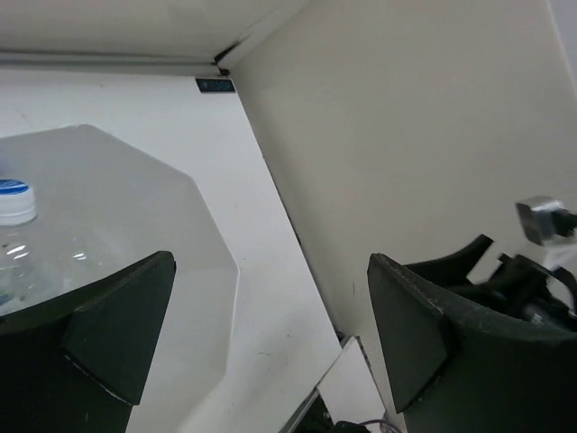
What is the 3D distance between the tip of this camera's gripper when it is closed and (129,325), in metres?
0.060

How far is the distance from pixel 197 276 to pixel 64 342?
246 mm

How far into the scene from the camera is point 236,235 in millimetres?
699

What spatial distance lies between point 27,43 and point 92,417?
0.577 meters

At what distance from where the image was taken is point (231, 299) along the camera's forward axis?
300 millimetres

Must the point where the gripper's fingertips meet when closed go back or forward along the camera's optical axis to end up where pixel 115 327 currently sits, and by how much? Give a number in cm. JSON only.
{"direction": "back", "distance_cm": 4.7}

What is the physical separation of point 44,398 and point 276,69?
809mm

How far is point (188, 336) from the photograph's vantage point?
310 millimetres

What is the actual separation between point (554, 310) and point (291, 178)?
622mm

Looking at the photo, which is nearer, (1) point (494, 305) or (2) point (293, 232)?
(1) point (494, 305)

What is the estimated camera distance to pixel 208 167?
0.689 meters

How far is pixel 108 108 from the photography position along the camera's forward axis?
56.2 cm

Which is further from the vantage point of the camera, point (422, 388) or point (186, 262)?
point (186, 262)

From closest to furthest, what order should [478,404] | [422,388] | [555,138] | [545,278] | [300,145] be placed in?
[478,404], [422,388], [545,278], [555,138], [300,145]

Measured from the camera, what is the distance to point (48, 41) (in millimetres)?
497

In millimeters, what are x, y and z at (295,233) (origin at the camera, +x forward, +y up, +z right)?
(899, -33, 34)

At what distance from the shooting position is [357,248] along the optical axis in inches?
32.41

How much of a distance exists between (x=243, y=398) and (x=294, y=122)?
22.71 inches

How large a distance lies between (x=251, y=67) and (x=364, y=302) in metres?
0.623

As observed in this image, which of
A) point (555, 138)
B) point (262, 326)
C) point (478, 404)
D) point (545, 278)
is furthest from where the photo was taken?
point (262, 326)

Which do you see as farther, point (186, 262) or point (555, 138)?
point (555, 138)

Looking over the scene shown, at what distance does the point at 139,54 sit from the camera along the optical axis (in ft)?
2.093

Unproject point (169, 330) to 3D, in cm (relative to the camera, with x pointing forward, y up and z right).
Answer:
(32.7, -10.2, -10.4)

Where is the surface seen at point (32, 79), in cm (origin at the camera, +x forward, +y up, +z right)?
(48.7, 19.5, -34.7)

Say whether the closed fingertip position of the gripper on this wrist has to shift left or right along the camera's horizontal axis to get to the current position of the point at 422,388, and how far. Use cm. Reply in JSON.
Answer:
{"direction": "right", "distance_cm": 4.1}

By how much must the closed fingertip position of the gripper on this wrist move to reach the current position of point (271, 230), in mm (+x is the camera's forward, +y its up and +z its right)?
(631, -6, -16)

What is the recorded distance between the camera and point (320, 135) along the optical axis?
0.783 meters
